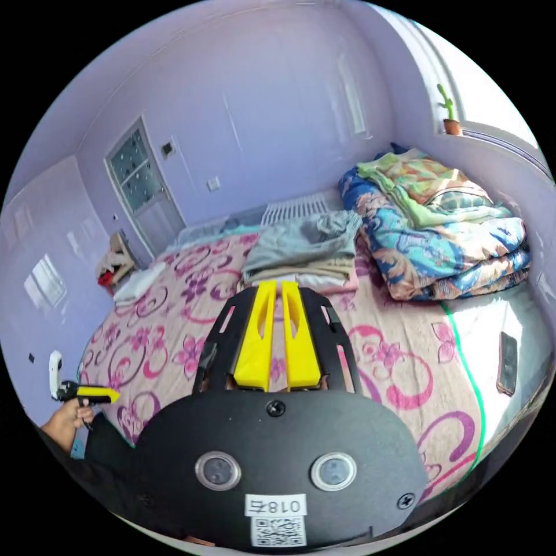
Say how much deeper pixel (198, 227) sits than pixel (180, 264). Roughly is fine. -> 0.48 meters
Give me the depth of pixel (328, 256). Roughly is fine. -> 0.45 meters
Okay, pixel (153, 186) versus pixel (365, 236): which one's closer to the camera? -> Pixel (365, 236)
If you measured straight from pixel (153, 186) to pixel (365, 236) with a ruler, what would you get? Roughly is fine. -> 1.93 meters
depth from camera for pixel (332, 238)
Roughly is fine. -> 0.48 meters
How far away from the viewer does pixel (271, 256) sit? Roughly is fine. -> 0.48 meters
